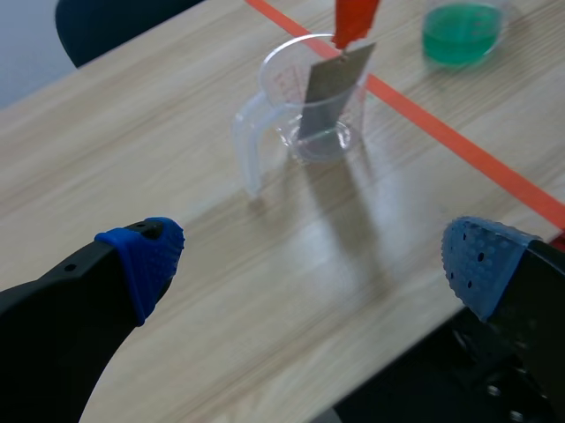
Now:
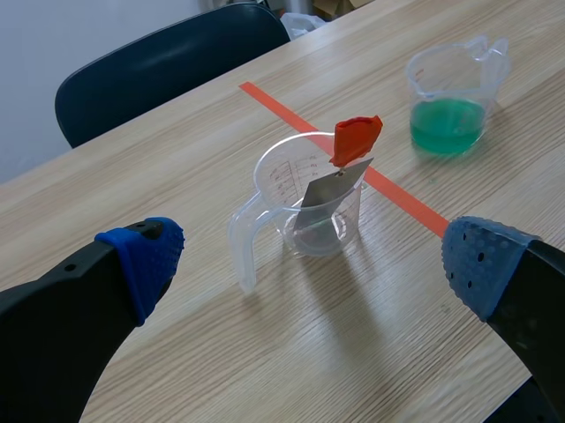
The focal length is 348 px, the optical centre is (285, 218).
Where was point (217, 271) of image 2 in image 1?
[224, 179]
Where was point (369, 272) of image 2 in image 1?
[371, 178]
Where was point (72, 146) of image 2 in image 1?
[76, 66]
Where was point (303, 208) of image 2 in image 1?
[306, 104]
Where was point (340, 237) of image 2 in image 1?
[343, 145]
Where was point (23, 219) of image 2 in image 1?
[36, 136]
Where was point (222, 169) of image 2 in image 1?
[228, 84]
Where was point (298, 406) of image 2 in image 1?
[299, 292]
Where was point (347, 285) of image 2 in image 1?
[348, 190]
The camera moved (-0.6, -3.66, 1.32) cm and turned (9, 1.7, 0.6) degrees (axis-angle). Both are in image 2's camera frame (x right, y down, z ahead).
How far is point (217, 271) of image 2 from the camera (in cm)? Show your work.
Same point in image 1: (224, 179)
Lens distortion: small
Corrected for the turn = (224, 179) rotated by (-9, -1.7, -0.6) degrees = (213, 234)
Shift in y = 234 - 271 = -37 px
Pixels from centre = 234 - 218 = 16 px
Depth = (focal length × move down - pixels from centre × move ahead) / shift = (348 × (-3.66) - 16 × 1.32) / (-37) = (-1273.68 - 21.12) / (-37) = -1294.8 / (-37) = 35.0 cm
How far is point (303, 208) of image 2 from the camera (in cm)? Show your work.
Same point in image 1: (306, 104)
Lens distortion: small
Corrected for the turn = (306, 104) rotated by (-9, -1.7, -0.6) degrees = (294, 162)
Shift in y = 162 - 208 = -46 px
Pixels from centre = 162 - 218 = -56 px
Depth = (focal length × move down - pixels from centre × move ahead) / shift = (348 × (-3.66) - (-56) × 1.32) / (-46) = (-1273.68 - (-73.92)) / (-46) = -1199.76 / (-46) = 26.1 cm
